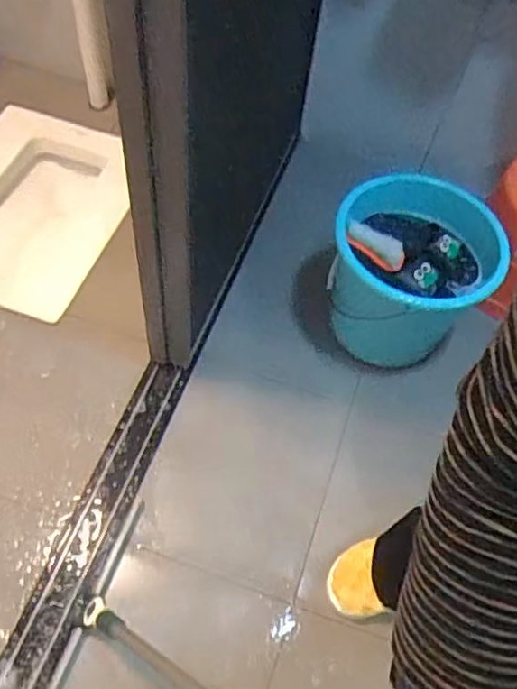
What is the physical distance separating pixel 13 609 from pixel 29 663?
9.7cm

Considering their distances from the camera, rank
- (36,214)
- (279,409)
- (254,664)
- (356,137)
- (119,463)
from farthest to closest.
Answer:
1. (36,214)
2. (356,137)
3. (279,409)
4. (119,463)
5. (254,664)

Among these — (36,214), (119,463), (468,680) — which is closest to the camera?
(468,680)

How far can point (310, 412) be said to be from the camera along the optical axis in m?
1.21

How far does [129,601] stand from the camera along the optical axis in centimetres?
97.9

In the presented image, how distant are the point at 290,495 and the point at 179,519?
0.673 ft

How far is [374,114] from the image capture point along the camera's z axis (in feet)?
4.29

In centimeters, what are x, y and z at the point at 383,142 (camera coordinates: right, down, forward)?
(27.6, -44.4, 137.9)

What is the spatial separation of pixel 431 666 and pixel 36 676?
2.544ft

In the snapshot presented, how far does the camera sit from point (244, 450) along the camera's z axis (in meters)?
1.16

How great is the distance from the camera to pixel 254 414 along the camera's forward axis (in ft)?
3.95

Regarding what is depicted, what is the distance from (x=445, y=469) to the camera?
321mm

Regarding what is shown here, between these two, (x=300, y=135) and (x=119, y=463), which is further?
(x=300, y=135)

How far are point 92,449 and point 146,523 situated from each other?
17.8cm

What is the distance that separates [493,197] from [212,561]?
88.0 centimetres

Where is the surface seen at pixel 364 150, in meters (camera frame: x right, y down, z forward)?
(0.234, -0.432, 1.390)

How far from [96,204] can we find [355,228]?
0.76 m

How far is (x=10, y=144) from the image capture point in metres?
1.46

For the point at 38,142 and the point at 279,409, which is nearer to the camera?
the point at 279,409

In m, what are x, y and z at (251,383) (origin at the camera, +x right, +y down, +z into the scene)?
(-0.015, 0.080, 1.250)

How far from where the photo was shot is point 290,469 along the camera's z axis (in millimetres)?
1143

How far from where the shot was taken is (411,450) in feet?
3.81

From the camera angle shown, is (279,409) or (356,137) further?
(356,137)
